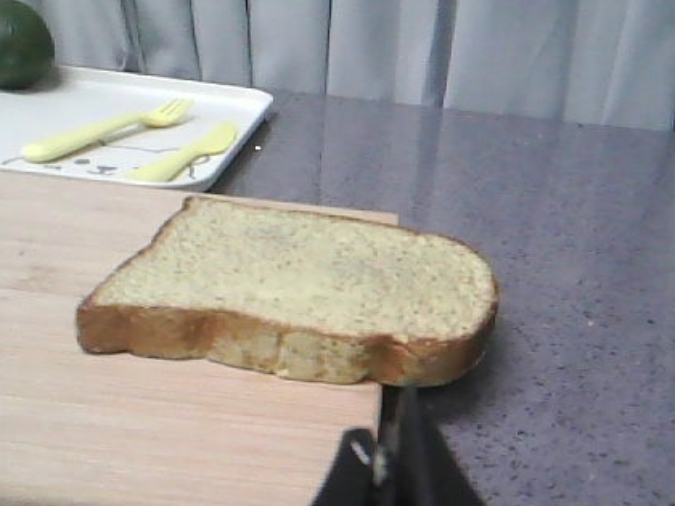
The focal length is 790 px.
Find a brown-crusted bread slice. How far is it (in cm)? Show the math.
Position in the image: (291, 294)
Opposite edges: (117, 269), (494, 319)
Span in pixels = √((494 - 117)² + (319 - 269)²) = 380 px
Physical span ≈ 13.9 cm
Distance = focal length · physical span / span in pixels = 790 · 13.9 / 380 = 28.9 cm
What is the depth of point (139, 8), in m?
0.74
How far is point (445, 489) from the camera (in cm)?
9.2
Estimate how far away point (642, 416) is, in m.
0.30
